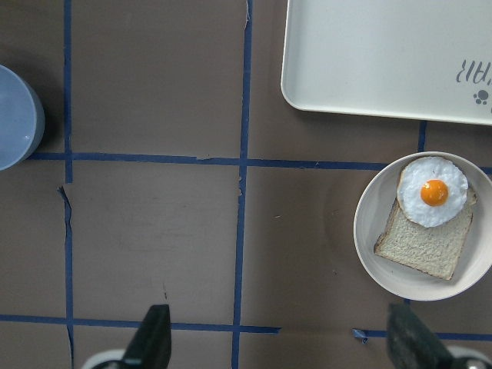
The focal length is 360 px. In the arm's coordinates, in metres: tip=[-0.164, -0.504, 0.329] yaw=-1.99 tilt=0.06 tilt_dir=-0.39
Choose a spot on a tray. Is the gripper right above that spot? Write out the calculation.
Tray: pixel (400, 59)
Spot straight below the gripper: (259, 215)
Error right in the image ~ 0.190 m
Error up in the image ~ 0.206 m
Image right, in the arm's axes = (cos(yaw), sin(yaw)) = (cos(-1.99), sin(-1.99)) = (-0.407, -0.913)
Image up, in the arm's axes = (-sin(yaw), cos(yaw)) = (0.913, -0.407)
Move = error right * image right + error up * image up = 0.190 * (-0.407, -0.913) + 0.206 * (0.913, -0.407) = (0.111, -0.257) m
New position = tip + move = (-0.164, -0.504) + (0.111, -0.257) = (-0.053, -0.761) m
Distance to move = sqrt(0.111**2 + (-0.257)**2) = 0.280 m
Lined up (within 0.02 m)? 0.280 >= 0.02, so no
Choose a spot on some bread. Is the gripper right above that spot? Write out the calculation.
Bread: pixel (429, 250)
Spot straight below the gripper: (259, 215)
Error right in the image ~ 0.226 m
Error up in the image ~ -0.048 m
Image right, in the arm's axes = (cos(yaw), sin(yaw)) = (cos(-1.99), sin(-1.99)) = (-0.407, -0.913)
Image up, in the arm's axes = (-sin(yaw), cos(yaw)) = (0.913, -0.407)
Move = error right * image right + error up * image up = 0.226 * (-0.407, -0.913) + (-0.048) * (0.913, -0.407) = (-0.136, -0.187) m
New position = tip + move = (-0.164, -0.504) + (-0.136, -0.187) = (-0.300, -0.691) m
Distance to move = sqrt((-0.136)**2 + (-0.187)**2) = 0.231 m
Lined up (within 0.02 m)? 0.231 >= 0.02, so no
